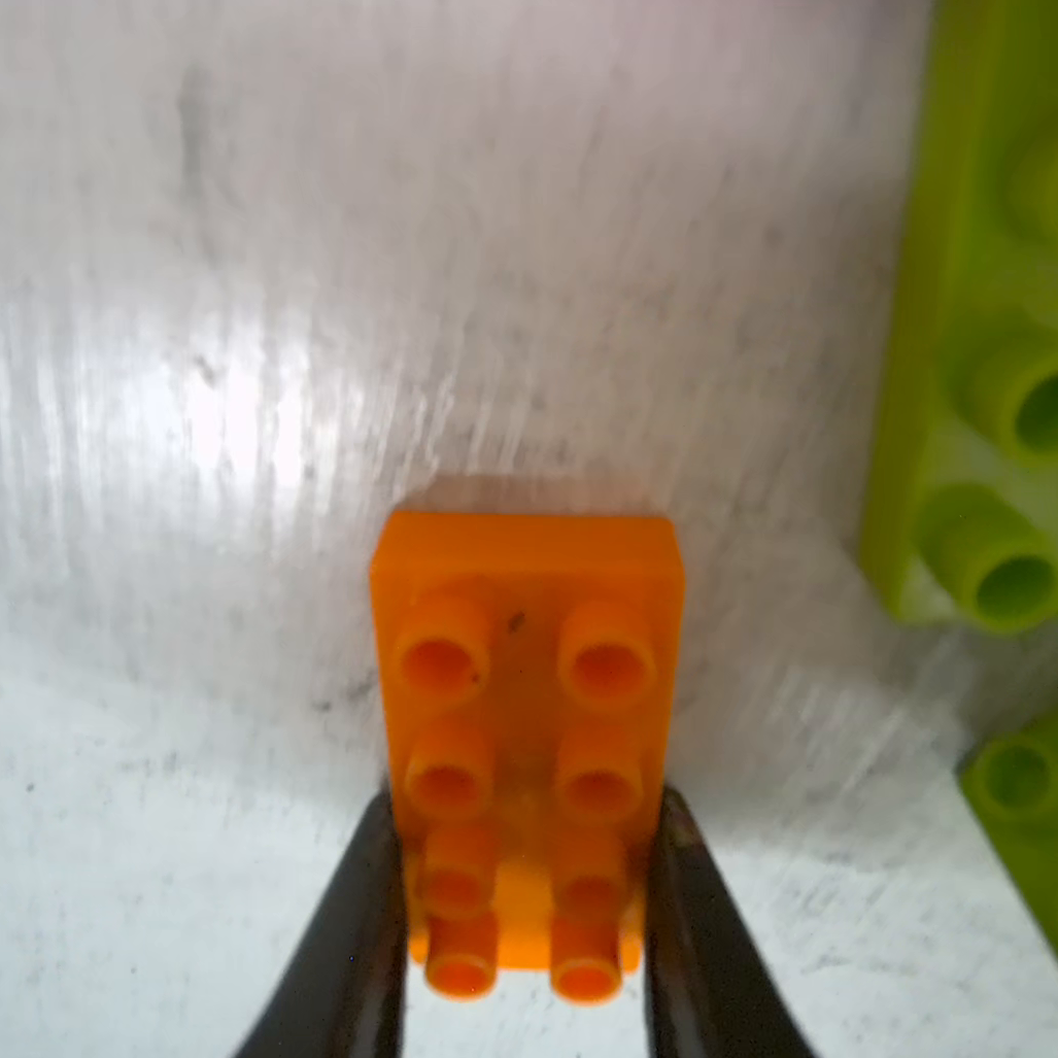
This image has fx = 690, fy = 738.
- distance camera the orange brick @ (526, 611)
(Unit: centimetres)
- About 7.3 cm.
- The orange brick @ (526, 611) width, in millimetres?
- About 32 mm.
